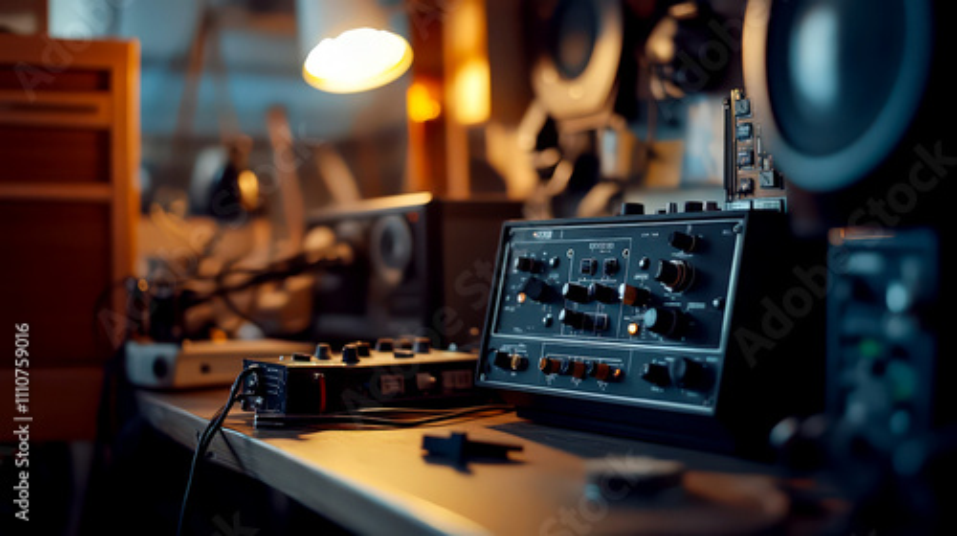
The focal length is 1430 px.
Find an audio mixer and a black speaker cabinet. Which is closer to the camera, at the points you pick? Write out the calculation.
Audio mixer: at (657, 326), depth ≈ 141.6 cm
Black speaker cabinet: at (410, 268), depth ≈ 207.8 cm
Depths: 141.6 < 207.8
Answer: audio mixer
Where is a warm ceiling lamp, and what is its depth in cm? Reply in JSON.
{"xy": [356, 62], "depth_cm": 221.3}
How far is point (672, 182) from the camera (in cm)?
192.1
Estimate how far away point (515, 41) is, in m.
2.321
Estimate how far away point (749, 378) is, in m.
1.369
